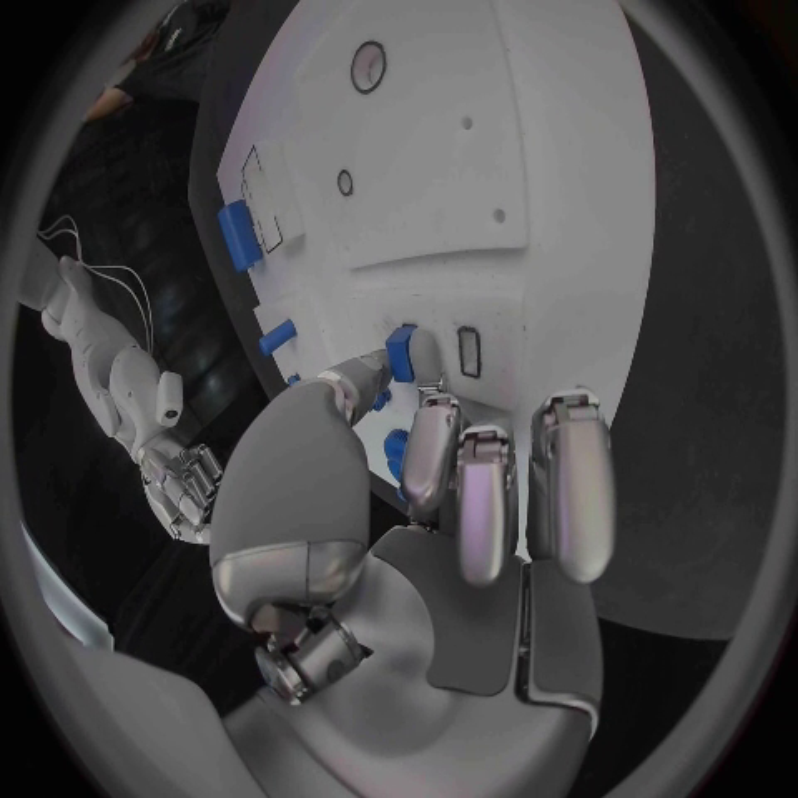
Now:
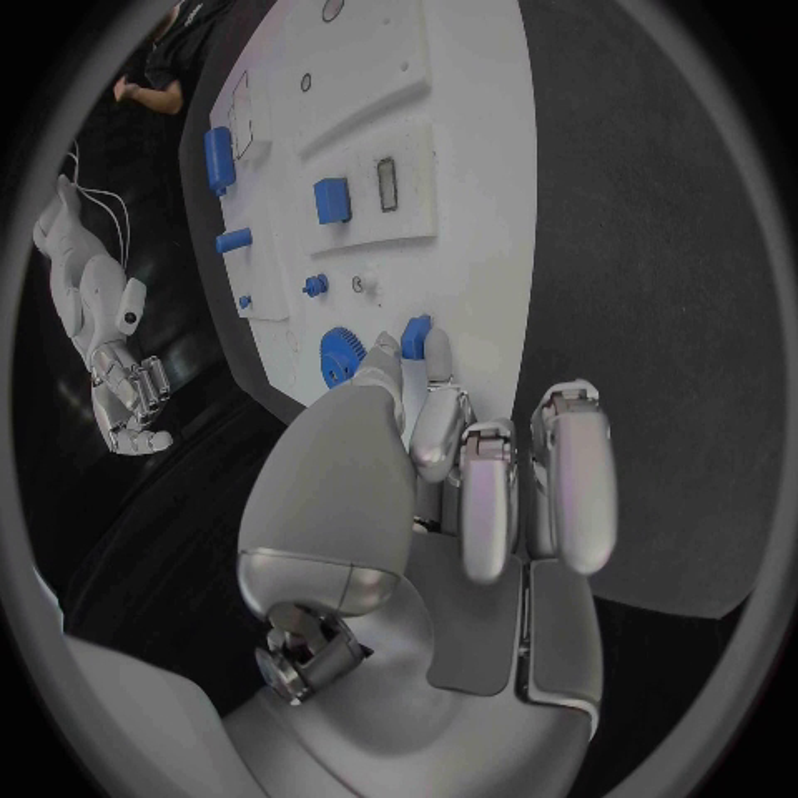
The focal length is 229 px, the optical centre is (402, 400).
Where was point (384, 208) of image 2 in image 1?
[464, 372]
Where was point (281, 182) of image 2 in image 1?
[325, 283]
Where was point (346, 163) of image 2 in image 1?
[417, 312]
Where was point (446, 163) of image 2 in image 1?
[536, 343]
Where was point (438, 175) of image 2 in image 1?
[525, 352]
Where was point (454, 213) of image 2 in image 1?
[537, 391]
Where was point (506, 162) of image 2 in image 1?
[598, 360]
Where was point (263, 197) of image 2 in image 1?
[303, 288]
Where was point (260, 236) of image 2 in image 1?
[306, 332]
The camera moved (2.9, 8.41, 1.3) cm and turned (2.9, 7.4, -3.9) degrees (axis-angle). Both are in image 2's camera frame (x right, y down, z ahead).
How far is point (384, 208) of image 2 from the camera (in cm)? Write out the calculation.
Same point in image 1: (464, 372)
Lens distortion: too large to triangulate
Estimated depth ≈ 11.3 cm
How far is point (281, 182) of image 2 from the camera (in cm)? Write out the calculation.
Same point in image 1: (325, 283)
Lens distortion: too large to triangulate
Estimated depth ≈ 15.0 cm
